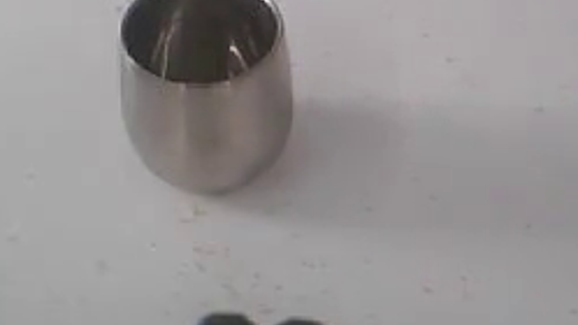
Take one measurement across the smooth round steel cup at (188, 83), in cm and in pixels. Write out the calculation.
Physical size ≈ 6.8 cm
Endpoints: (121, 83), (289, 83)
Size in the image = 289 - 121 = 168 px
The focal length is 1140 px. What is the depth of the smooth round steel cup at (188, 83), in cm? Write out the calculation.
Distance = focal length · physical size / size in the image = 1140 · 6.8 / 168 = 46.1 cm
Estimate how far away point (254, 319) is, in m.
0.457
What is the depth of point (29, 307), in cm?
46.5
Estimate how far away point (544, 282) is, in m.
0.463
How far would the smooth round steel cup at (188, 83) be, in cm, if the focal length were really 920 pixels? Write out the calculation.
Distance = focal length · physical size / size in the image = 920 · 6.8 / 168 = 37.2 cm
